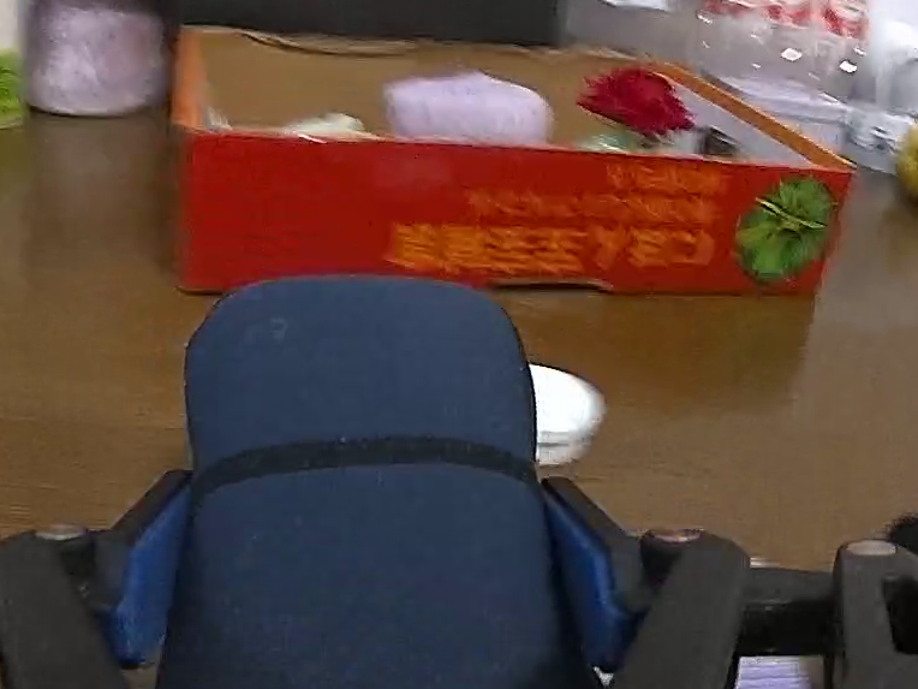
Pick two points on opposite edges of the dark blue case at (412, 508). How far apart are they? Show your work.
Real size ≈ 5.3 cm
Edges: (189, 508), (546, 508)
Size in the image = 546 - 189 = 357 px
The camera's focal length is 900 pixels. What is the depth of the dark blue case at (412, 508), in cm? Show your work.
Distance = focal length · real size / size in the image = 900 · 5.3 / 357 = 13.4 cm
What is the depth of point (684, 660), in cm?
7.3
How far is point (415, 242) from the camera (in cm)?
37.2
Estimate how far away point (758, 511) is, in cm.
26.7
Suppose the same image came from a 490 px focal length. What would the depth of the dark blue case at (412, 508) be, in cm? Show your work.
Distance = focal length · real size / size in the image = 490 · 5.3 / 357 = 7.3 cm
